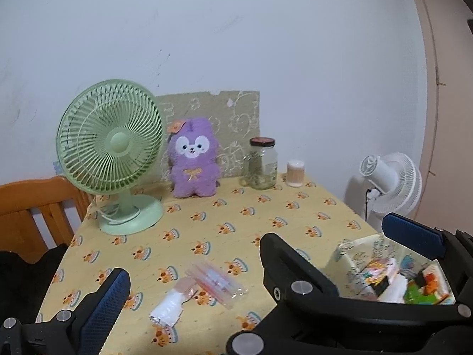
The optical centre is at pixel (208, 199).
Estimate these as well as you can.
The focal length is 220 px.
**Hey, could you tell me where the yellow cartoon tissue pack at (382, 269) sits relative to the gripper camera? Give me x, y, z in cm, with the axes defined as x right, y down, z forward.**
[22.4, 7.9, 21.5]

**Identify the purple plush bunny and give its position relative to the camera as x, y, z in cm, using the axes x right, y down, z forward.**
[-5.1, -16.4, 56.6]

